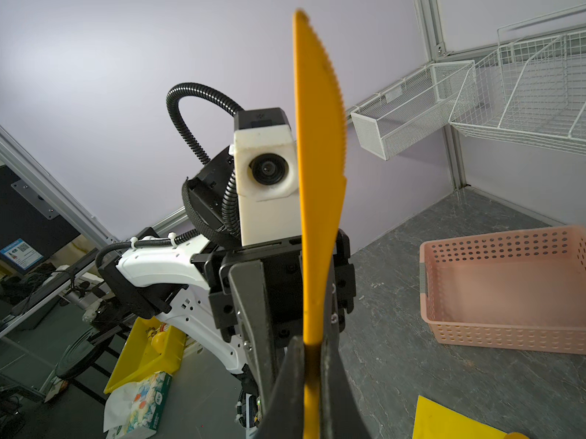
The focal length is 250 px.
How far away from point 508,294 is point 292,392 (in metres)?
0.63

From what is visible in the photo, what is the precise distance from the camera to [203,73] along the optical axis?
0.60 metres

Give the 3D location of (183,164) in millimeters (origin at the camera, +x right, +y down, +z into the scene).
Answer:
(-291, -141, 680)

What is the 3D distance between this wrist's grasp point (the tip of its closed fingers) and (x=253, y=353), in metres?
0.05

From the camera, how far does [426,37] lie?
2.093 feet

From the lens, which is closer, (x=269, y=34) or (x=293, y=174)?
(x=293, y=174)

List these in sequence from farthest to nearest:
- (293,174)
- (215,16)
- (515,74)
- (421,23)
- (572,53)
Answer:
(421,23)
(215,16)
(515,74)
(572,53)
(293,174)

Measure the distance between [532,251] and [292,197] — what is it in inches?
24.77

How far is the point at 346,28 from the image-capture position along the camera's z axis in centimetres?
61.2

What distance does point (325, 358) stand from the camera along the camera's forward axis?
0.08 m

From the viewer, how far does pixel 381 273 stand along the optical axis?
2.309 feet

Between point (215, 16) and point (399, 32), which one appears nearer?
point (215, 16)

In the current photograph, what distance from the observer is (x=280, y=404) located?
64 mm

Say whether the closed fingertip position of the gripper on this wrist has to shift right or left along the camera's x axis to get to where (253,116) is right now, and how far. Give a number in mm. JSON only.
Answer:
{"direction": "left", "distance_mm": 27}

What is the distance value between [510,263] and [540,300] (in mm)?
96

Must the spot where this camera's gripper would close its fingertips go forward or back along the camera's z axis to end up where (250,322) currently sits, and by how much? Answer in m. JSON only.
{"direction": "forward", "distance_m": 0.039}

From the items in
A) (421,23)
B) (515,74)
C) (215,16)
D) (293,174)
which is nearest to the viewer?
(293,174)

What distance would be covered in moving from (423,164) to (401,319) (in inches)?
18.89

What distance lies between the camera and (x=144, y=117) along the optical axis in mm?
623

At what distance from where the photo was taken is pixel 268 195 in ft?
0.47

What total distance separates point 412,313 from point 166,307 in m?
0.52

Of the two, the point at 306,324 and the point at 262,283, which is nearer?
the point at 306,324

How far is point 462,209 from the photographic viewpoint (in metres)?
0.73

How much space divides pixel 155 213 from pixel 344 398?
0.77 meters

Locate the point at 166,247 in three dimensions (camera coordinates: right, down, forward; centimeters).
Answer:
(-19.4, 3.9, 39.8)

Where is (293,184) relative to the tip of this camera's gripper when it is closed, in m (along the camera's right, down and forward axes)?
(-0.005, -0.066, 0.046)

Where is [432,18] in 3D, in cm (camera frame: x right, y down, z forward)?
(36.9, -49.7, 60.8)
